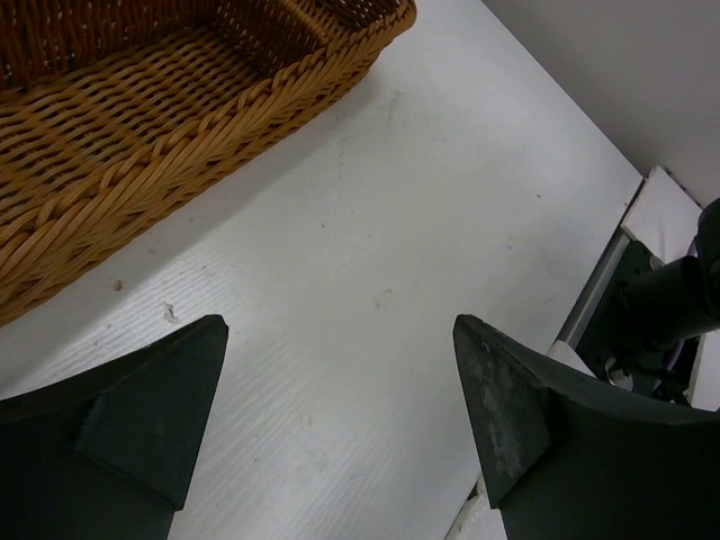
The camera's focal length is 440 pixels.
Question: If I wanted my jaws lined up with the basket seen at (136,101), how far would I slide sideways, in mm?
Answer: 119 to the left

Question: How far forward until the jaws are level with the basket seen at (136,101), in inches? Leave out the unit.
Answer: 6.1

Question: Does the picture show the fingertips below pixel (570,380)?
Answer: no

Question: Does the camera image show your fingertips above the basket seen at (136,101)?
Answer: no

